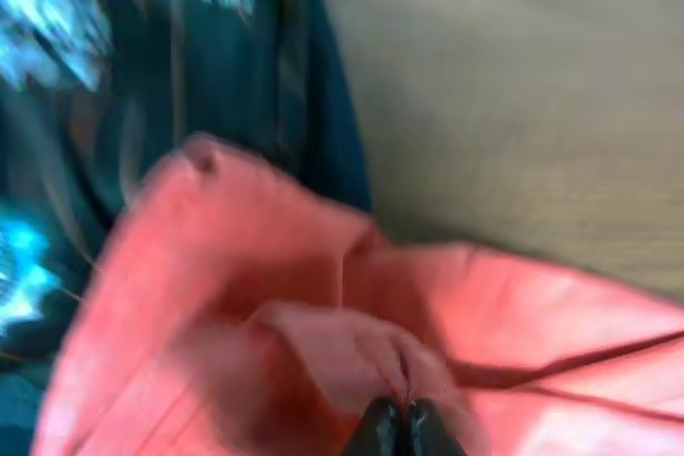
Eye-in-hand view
* **the navy T-shirt at 27,215 distance from viewpoint:** 11.5 cm
* **the coral-red T-shirt at 630,402 forward distance from tips along the gripper's pointing direction:** 7.6 cm
* **L/R of the navy T-shirt at 27,215 w.r.t. gripper:** left
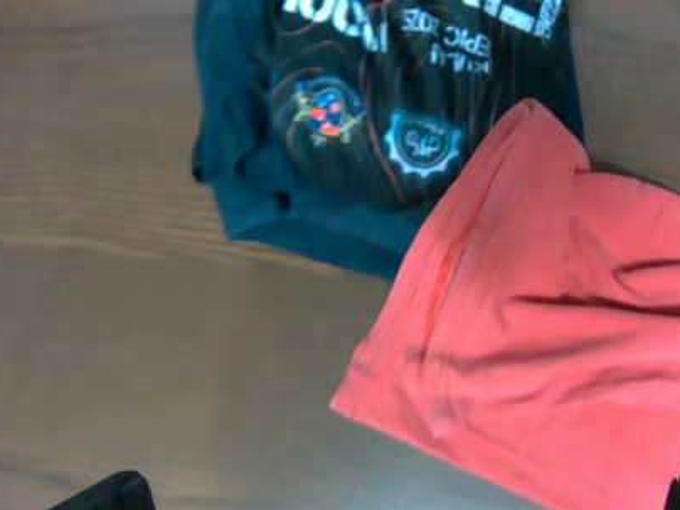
* **the dark blue printed shirt at 372,116 distance from viewpoint:** 35.0 cm
* **L/R of the dark blue printed shirt at 372,116 w.r.t. gripper:** left
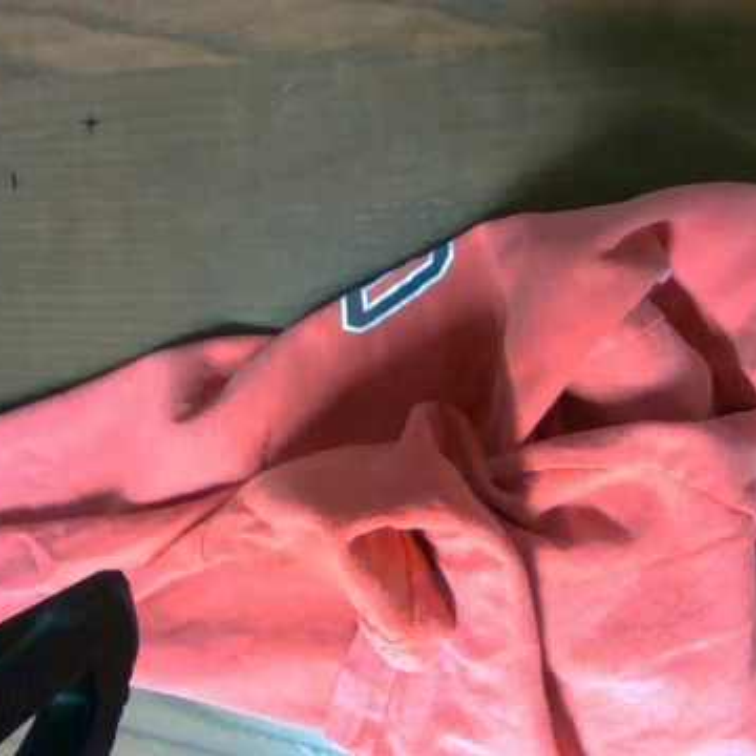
* **the folds distance from viewpoint:** 18.5 cm
* **L/R of the dark-edged emblem w.r.t. gripper:** left
